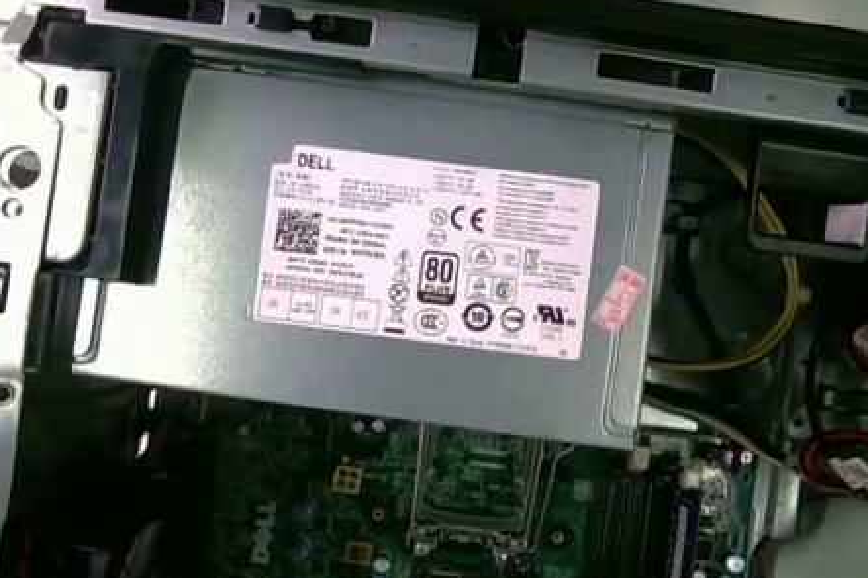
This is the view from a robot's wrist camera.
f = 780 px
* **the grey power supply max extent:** 116 millimeters
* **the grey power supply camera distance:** 183 millimeters
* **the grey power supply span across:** 79 millimeters
